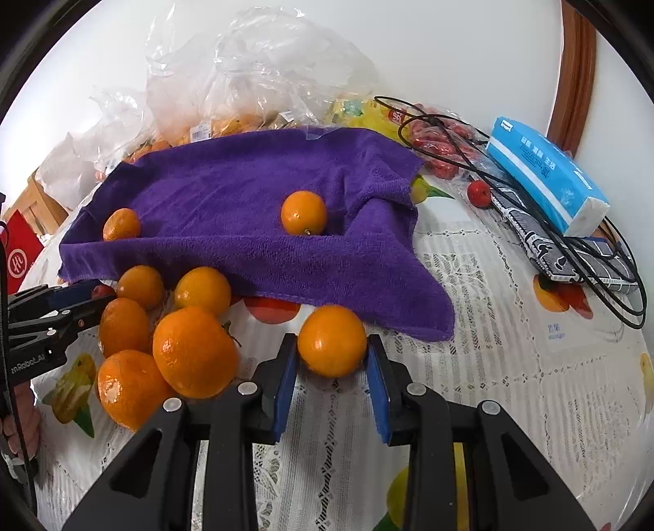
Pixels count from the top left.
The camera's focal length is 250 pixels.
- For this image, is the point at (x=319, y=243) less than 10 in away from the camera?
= Yes
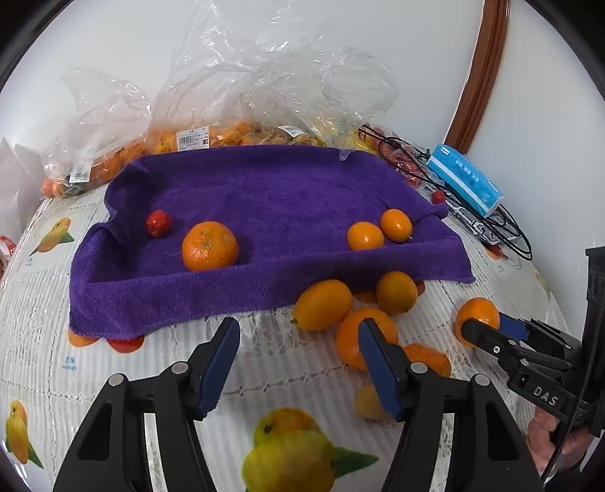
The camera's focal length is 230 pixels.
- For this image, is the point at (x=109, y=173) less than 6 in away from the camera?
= No
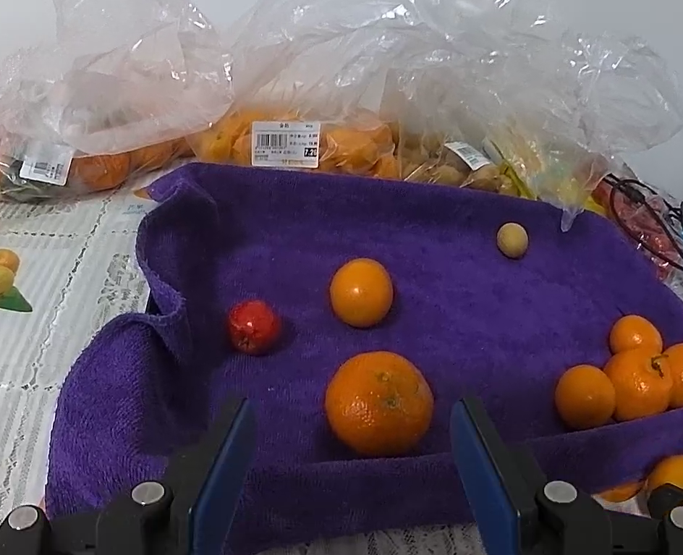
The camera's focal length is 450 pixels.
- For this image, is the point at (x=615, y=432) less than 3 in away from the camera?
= No
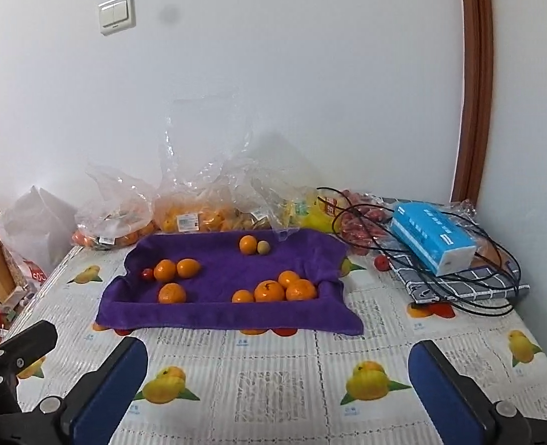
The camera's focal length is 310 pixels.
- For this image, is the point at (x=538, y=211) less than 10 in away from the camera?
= No
